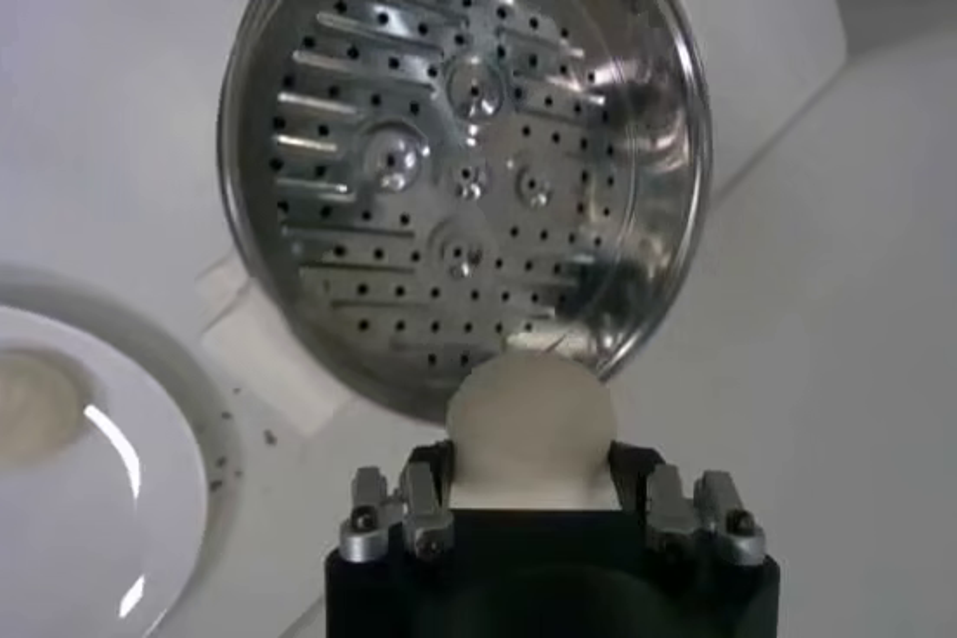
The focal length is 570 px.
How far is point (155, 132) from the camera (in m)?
0.409
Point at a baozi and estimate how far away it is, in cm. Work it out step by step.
Location: (529, 427)
Endpoints: (448, 430), (616, 430)
Span in the image = 616 − 448 = 168 px
Physical span ≈ 7.0 cm
Depth = focal length × physical span ÷ span in the image = 570 × 7.0 ÷ 168 = 23.8 cm
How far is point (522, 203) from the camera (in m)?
0.395
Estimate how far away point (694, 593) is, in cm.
13.7
